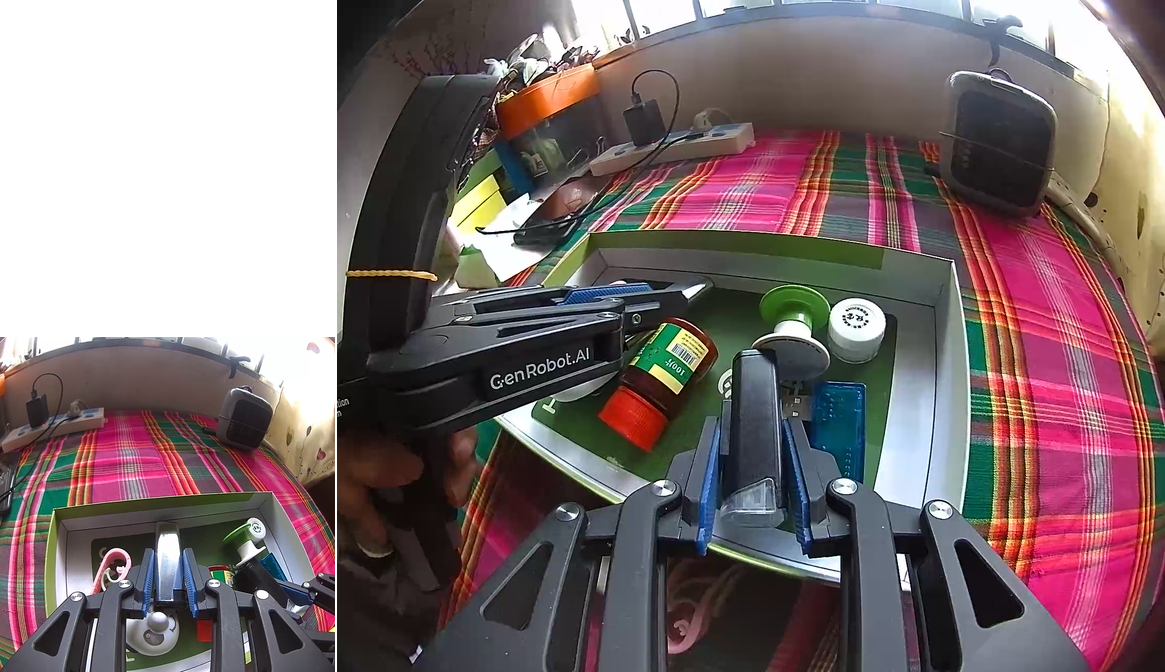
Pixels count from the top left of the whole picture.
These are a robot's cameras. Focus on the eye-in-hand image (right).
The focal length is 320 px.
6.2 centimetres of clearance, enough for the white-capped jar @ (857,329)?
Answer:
Yes.
